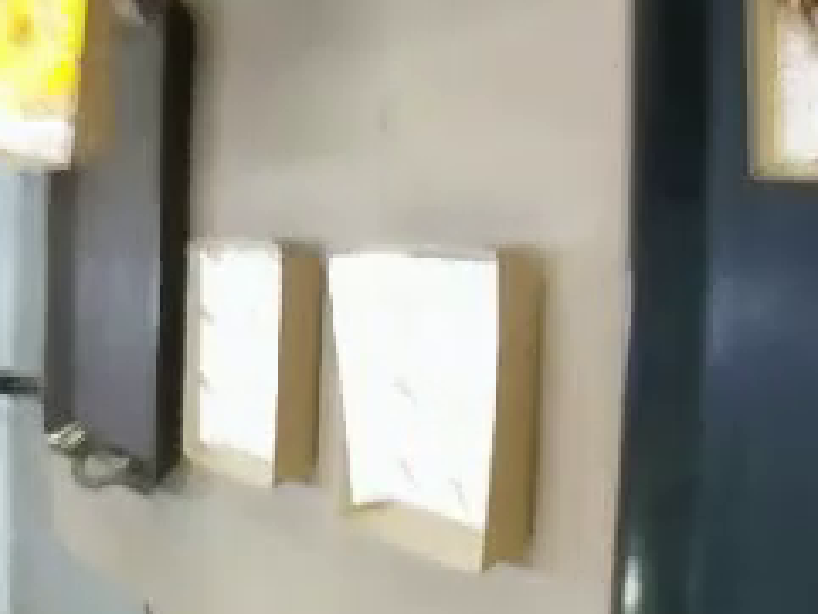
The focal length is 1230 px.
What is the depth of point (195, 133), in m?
0.86
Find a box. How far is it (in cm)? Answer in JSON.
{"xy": [436, 330], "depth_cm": 58.3}
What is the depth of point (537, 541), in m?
0.54
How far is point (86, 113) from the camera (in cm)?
59.7
